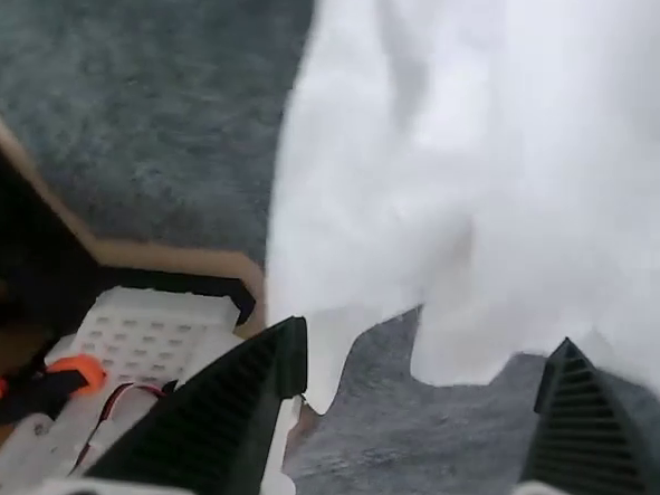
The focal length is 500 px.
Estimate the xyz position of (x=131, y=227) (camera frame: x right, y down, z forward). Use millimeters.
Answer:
(-77, -8, 196)

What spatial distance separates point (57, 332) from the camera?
0.741 ft

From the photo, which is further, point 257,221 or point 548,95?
point 257,221

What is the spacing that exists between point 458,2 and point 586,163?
0.220ft

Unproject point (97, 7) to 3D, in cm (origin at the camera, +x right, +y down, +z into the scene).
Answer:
(-7.1, -7.3, 15.6)

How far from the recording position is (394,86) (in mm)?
159

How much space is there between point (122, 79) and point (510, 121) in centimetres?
12.7

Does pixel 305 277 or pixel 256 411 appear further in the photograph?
pixel 305 277

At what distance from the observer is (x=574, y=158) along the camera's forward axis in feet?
0.540

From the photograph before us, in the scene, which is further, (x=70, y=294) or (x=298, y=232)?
(x=70, y=294)

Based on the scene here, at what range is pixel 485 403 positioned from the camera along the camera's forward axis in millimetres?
225

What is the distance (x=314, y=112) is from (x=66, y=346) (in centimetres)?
14.2

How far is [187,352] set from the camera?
20.4 cm

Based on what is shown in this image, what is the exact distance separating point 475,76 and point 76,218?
0.154 m

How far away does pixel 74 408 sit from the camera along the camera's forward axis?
0.686ft

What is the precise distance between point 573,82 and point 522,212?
4.5 cm

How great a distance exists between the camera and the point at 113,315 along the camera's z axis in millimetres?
199

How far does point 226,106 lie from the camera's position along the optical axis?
16.8 cm

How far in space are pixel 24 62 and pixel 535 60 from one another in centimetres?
16.2

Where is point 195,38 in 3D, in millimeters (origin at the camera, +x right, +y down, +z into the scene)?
(-41, -65, 158)

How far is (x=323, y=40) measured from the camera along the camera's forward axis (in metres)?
0.154

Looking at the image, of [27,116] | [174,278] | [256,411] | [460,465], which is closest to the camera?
[256,411]

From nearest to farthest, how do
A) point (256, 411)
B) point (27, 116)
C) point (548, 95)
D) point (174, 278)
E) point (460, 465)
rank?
point (256, 411)
point (548, 95)
point (27, 116)
point (174, 278)
point (460, 465)
